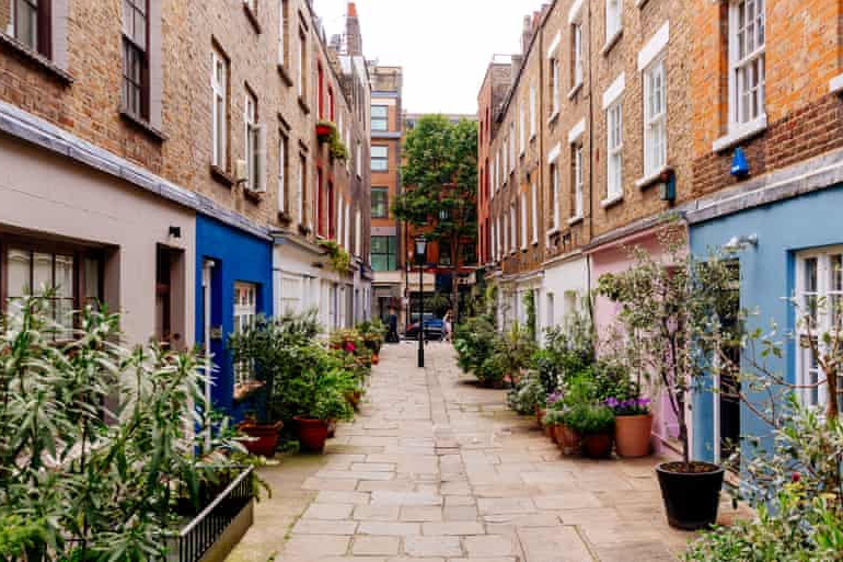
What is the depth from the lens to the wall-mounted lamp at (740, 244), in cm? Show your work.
Opposite edges: (723, 246), (758, 238)
Physical size parallel to the image plane ≈ 32.8 cm
Size in pixels = √((758 − 723)² + (246 − 238)²) = 36 px
Focal length ≈ 760 px
Depth = focal length × physical size ÷ size in pixels = 760 × 32.8 ÷ 36 = 692.4 cm
